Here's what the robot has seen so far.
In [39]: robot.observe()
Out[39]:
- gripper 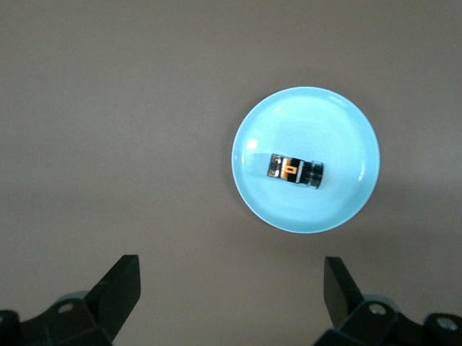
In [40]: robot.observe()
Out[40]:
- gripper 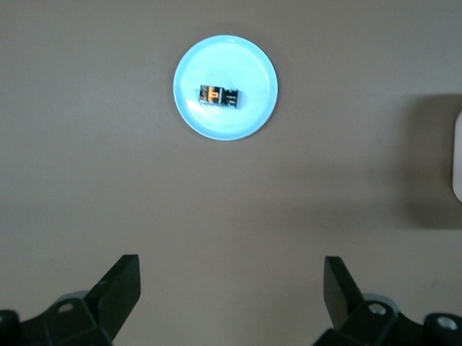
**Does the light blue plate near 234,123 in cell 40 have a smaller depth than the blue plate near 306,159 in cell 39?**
no

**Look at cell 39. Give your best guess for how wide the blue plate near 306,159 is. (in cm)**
18.9 cm

